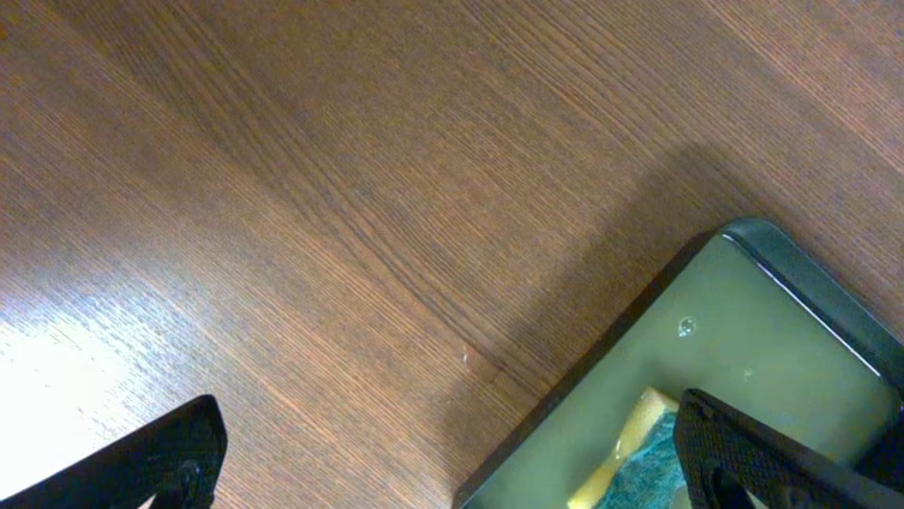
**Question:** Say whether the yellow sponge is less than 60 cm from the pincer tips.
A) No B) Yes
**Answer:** B) Yes

